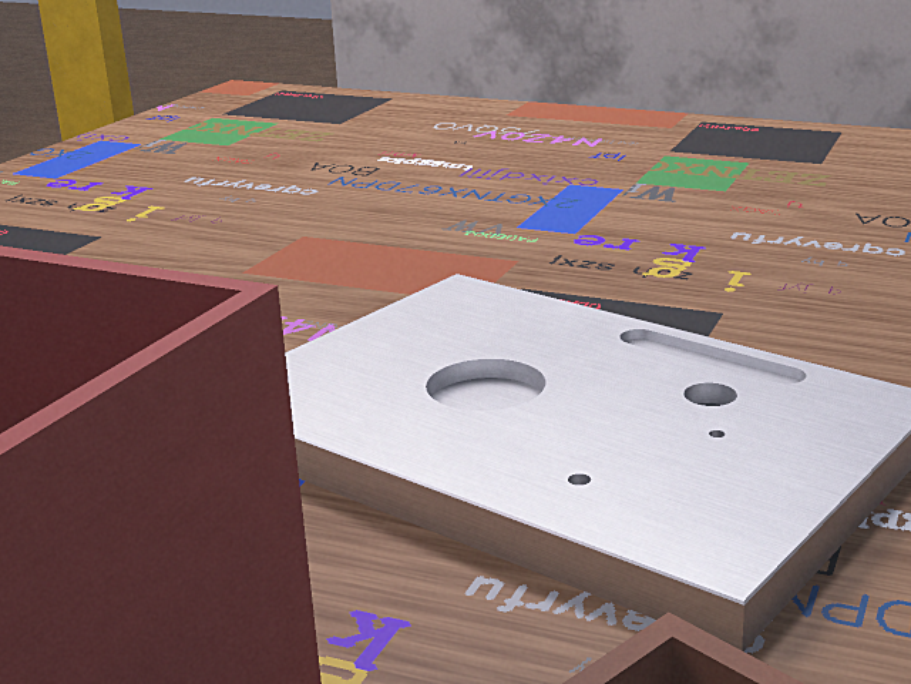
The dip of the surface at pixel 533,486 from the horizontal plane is 0 deg.
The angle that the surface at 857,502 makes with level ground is 90 deg.
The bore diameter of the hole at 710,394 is 0.6 in.
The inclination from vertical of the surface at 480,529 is 0 deg.
